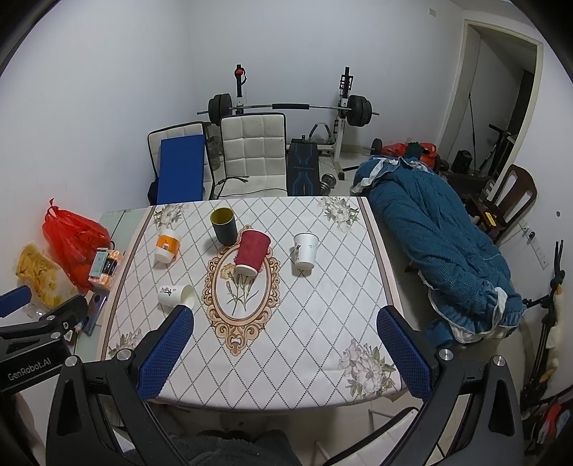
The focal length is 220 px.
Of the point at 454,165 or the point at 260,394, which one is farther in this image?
the point at 454,165

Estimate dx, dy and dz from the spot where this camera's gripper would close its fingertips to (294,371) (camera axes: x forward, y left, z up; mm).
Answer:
(315, -23, -253)

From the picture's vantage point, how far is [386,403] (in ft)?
2.895

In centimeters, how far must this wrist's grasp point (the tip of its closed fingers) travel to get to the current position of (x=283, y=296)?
44.7

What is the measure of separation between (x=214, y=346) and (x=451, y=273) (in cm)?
113.9

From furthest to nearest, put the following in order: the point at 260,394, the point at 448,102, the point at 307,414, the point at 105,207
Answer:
1. the point at 448,102
2. the point at 307,414
3. the point at 105,207
4. the point at 260,394

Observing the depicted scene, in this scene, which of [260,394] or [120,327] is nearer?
[260,394]

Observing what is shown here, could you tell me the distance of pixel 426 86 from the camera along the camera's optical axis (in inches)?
64.23

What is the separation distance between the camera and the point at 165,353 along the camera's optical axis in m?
0.080

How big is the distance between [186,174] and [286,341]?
107.9 centimetres

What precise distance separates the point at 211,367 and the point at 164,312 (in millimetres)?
203

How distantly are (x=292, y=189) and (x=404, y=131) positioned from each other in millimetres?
1734

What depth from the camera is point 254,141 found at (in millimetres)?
1227

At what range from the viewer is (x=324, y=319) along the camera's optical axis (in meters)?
0.526

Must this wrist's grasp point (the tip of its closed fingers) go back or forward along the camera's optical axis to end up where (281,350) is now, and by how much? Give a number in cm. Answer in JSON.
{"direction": "forward", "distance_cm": 34.7}

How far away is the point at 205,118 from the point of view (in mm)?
1960

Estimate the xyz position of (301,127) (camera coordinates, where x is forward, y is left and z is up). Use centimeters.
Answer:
(213.7, -17.9, 124.8)

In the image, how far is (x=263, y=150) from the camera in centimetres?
127.2

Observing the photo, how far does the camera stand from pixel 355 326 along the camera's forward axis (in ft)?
1.678

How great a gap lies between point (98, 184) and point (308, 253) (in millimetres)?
984

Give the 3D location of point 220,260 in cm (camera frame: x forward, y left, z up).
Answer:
(63.2, 18.6, -5.0)

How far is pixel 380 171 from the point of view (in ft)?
5.118

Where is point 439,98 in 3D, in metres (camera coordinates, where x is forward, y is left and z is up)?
(1.720, -1.855, 1.734)

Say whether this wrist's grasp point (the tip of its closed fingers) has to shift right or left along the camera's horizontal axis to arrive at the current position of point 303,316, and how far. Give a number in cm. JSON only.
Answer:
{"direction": "right", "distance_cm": 4.7}

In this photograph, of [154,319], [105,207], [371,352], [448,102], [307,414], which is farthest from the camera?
[448,102]

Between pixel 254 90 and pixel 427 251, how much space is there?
2031mm
